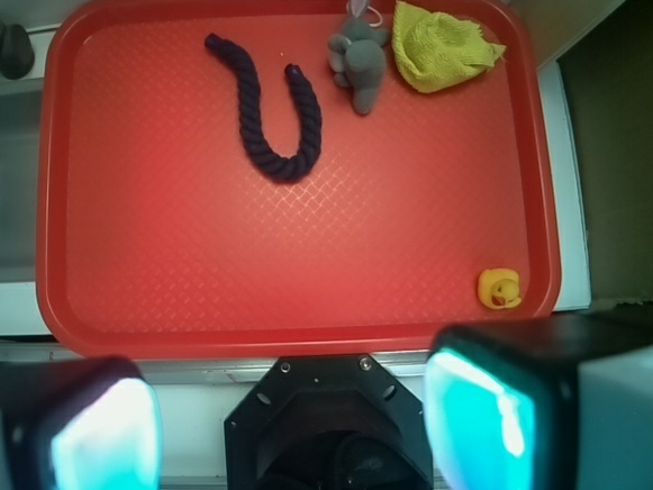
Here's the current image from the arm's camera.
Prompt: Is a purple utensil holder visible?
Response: no

